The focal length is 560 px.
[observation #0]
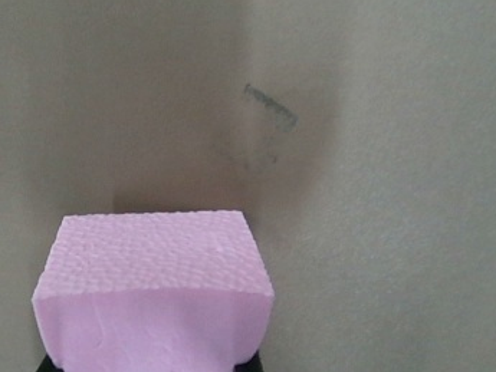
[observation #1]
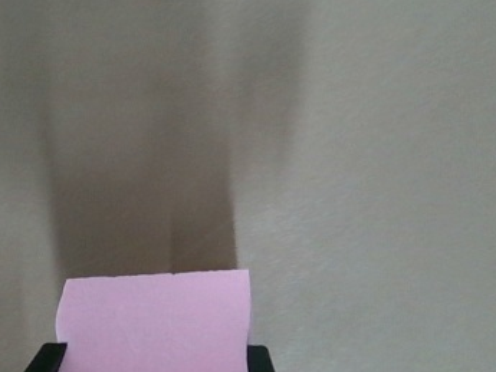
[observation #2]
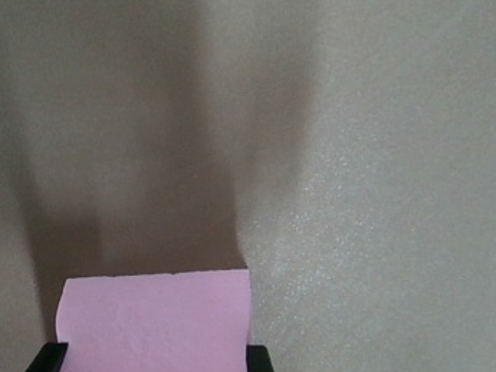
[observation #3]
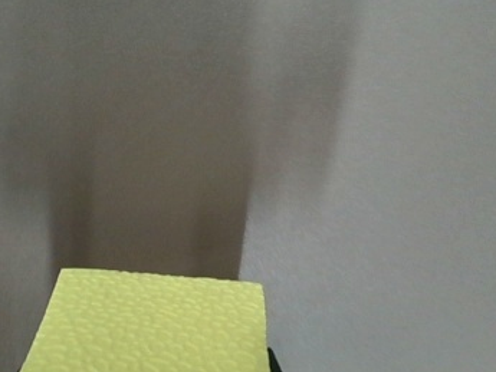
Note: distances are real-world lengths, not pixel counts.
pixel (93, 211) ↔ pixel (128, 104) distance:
40 millimeters.
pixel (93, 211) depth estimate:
189 millimeters.
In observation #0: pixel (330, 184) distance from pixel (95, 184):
80 millimeters.
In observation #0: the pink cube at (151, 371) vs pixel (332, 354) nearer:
The pink cube at (151, 371).
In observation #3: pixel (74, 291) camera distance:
149 millimeters.
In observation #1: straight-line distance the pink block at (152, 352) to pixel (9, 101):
101 millimeters.
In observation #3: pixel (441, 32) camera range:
183 millimeters.
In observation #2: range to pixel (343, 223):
177 millimeters.
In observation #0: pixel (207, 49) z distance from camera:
176 millimeters.
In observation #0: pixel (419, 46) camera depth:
174 millimeters.
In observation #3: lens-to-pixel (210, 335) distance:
141 millimeters.
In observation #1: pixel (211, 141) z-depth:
196 millimeters.
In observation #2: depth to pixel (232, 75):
157 millimeters.
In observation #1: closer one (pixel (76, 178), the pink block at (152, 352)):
The pink block at (152, 352).
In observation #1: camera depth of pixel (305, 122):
197 millimeters.
